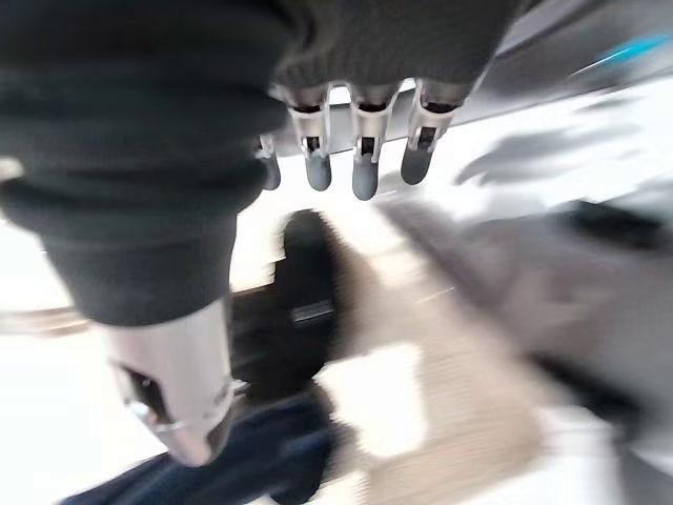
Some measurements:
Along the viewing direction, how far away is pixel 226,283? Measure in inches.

about 3.3 inches

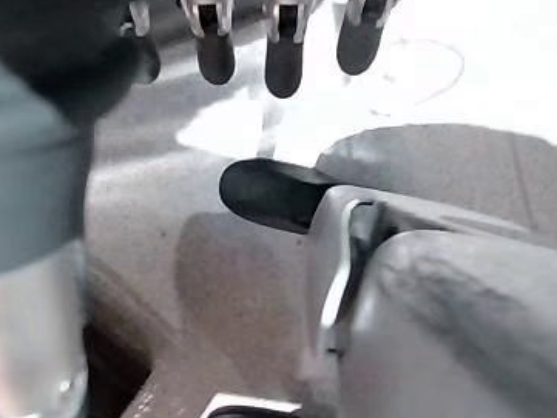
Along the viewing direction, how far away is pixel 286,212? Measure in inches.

about 21.7 inches

